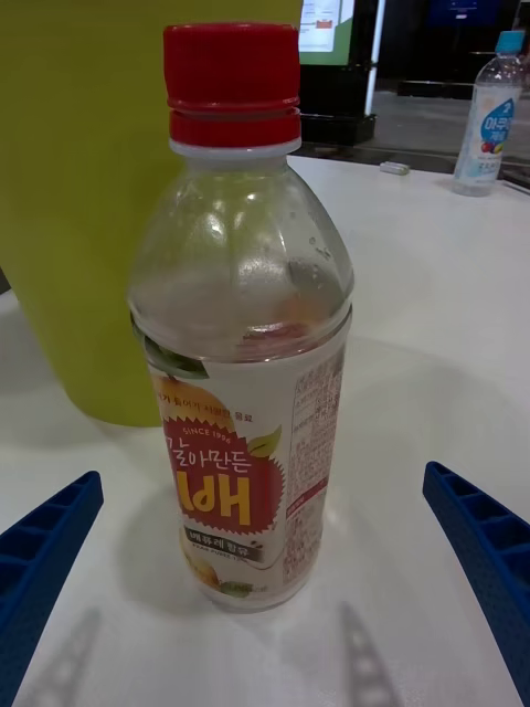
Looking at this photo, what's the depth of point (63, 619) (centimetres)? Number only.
19.1

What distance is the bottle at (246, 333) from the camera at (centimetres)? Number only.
10.8

